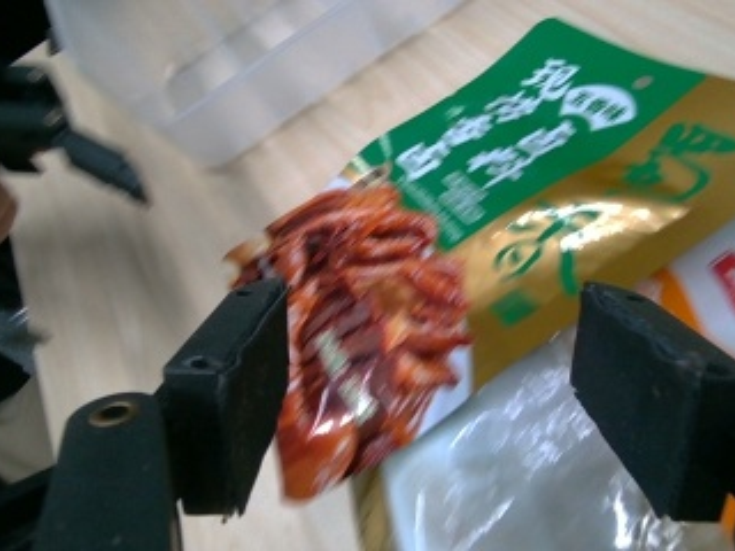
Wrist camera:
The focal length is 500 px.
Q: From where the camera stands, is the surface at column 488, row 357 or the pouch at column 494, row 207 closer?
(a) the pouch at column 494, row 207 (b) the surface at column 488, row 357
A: (b) the surface at column 488, row 357
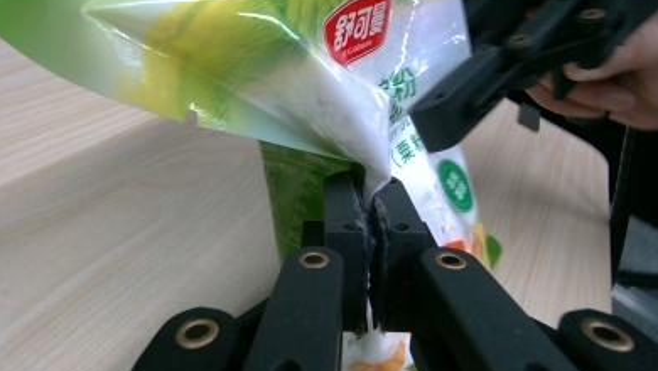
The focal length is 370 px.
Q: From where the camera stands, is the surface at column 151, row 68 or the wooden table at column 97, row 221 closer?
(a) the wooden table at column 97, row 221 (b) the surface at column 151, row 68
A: (b) the surface at column 151, row 68
